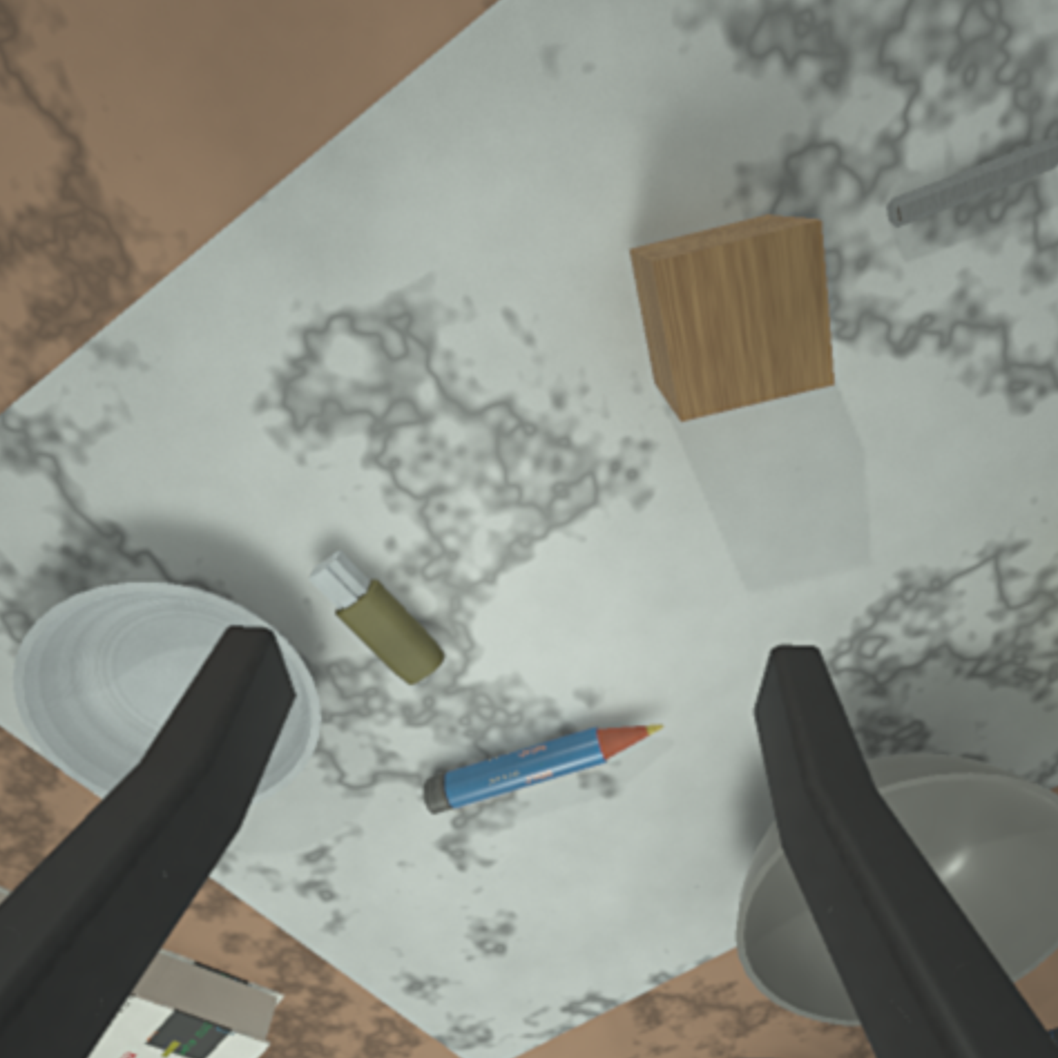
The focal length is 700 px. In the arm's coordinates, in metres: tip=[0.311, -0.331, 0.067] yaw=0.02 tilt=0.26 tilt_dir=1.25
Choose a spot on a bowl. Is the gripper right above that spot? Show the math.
Bowl: pixel (135, 675)
Going straight down, the gripper lands at: (523, 474)
Offset right in the image ≈ -0.134 m
Offset up in the image ≈ -0.073 m
Image right, in the arm's axes = (cos(yaw), sin(yaw)) = (cos(0.02), sin(0.02)) = (1.000, 0.020)
Image up, in the arm's axes = (-sin(yaw), cos(yaw)) = (-0.020, 1.000)
Move = offset right * image right + offset up * image up = -0.134 * (1.000, 0.020) + (-0.073) * (-0.020, 1.000) = (-0.133, -0.076) m
Goal = tip + move = (0.311, -0.331) + (-0.133, -0.076) = (0.178, -0.407) m
Length of the move = sqrt((-0.133)^2 + (-0.076)^2) = 0.153 m
Lined up (within 0.02 m)? 0.153 >= 0.02, so no
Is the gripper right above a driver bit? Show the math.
Driver bit: pixel (976, 181)
Going straight down, the gripper lands at: (523, 474)
Offset right in the image ≈ 0.125 m
Offset up in the image ≈ 0.090 m
Image right, in the arm's axes = (cos(yaw), sin(yaw)) = (cos(0.02), sin(0.02)) = (1.000, 0.020)
Image up, in the arm's axes = (-sin(yaw), cos(yaw)) = (-0.020, 1.000)
Move = offset right * image right + offset up * image up = 0.125 * (1.000, 0.020) + 0.090 * (-0.020, 1.000) = (0.123, 0.092) m
Goal = tip + move = (0.311, -0.331) + (0.123, 0.092) = (0.434, -0.239) m
Length of the move = sqrt(0.123^2 + 0.092^2) = 0.154 m
Lined up (within 0.02 m)? 0.154 >= 0.02, so no
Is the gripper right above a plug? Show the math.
Plug: pixel (378, 619)
Going straight down, the gripper lands at: (523, 474)
Offset right in the image ≈ -0.048 m
Offset up in the image ≈ -0.047 m
Image right, in the arm's axes = (cos(yaw), sin(yaw)) = (cos(0.02), sin(0.02)) = (1.000, 0.020)
Image up, in the arm's axes = (-sin(yaw), cos(yaw)) = (-0.020, 1.000)
Move = offset right * image right + offset up * image up = -0.048 * (1.000, 0.020) + (-0.047) * (-0.020, 1.000) = (-0.047, -0.048) m
Goal = tip + move = (0.311, -0.331) + (-0.047, -0.048) = (0.264, -0.379) m
Length of the move = sqrt((-0.047)^2 + (-0.048)^2) = 0.067 m
Lined up (within 0.02 m)? 0.067 >= 0.02, so no
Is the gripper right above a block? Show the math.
Block: pixel (735, 313)
Going straight down, the gripper lands at: (523, 474)
Offset right in the image ≈ 0.051 m
Offset up in the image ≈ 0.058 m
Image right, in the arm's axes = (cos(yaw), sin(yaw)) = (cos(0.02), sin(0.02)) = (1.000, 0.020)
Image up, in the arm's axes = (-sin(yaw), cos(yaw)) = (-0.020, 1.000)
Move = offset right * image right + offset up * image up = 0.051 * (1.000, 0.020) + 0.058 * (-0.020, 1.000) = (0.050, 0.059) m
Goal = tip + move = (0.311, -0.331) + (0.050, 0.059) = (0.361, -0.272) m
Length of the move = sqrt(0.050^2 + 0.059^2) = 0.077 m
Lined up (within 0.02 m)? 0.077 >= 0.02, so no
